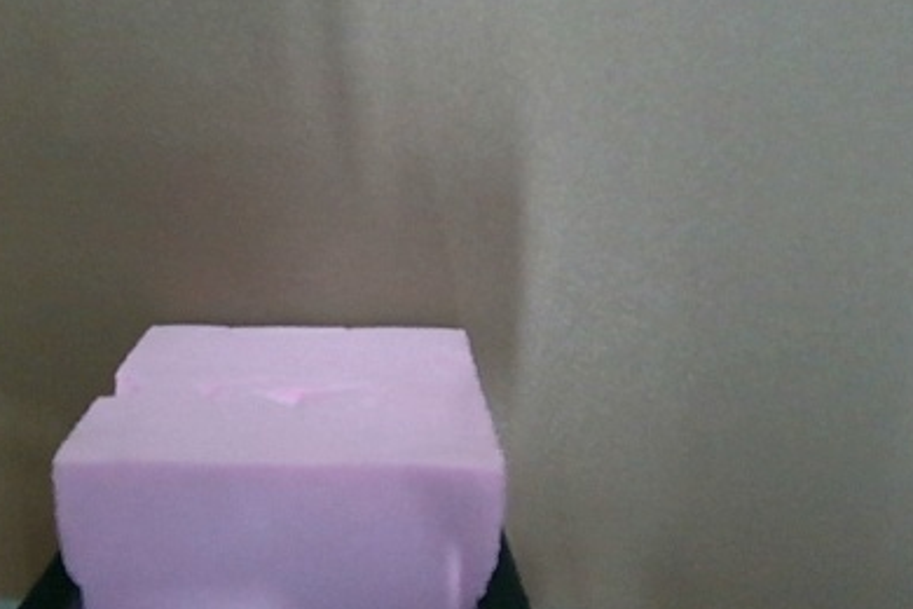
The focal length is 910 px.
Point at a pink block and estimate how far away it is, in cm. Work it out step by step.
Pixel: (282, 493)
Endpoints: (66, 560), (495, 560)
Size in the image = 495 − 66 = 429 px
Physical size ≈ 5.9 cm
Depth = focal length × physical size / size in the image = 910 × 5.9 / 429 = 12.5 cm
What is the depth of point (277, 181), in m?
0.17
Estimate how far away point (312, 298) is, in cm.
17.8
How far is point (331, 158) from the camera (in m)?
0.17
